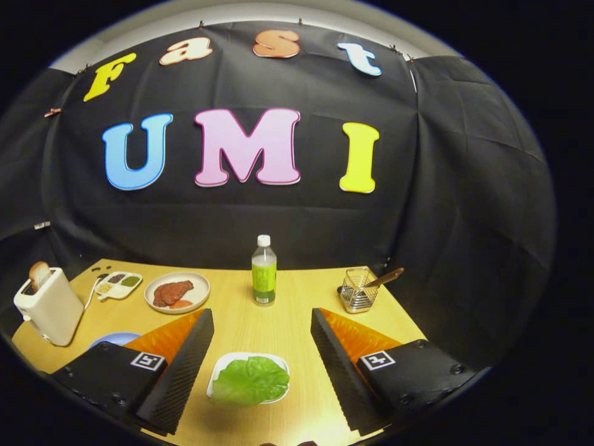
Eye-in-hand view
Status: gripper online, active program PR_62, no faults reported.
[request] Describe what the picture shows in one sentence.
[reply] A two-jawed gripper reaches over a wooden table holding a dish of lettuce, a plate of reddish-brown food, a bottle, a toaster with bread and a wire basket, with colourful letters on a black cloth behind.
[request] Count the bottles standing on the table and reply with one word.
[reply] One
[request] Which sits closer to the camera, the blue plate at (115, 338) or the spot at (292, 309), in this frame?
[reply] the blue plate
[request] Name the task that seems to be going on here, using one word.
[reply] Cooking
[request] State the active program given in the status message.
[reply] PR_62
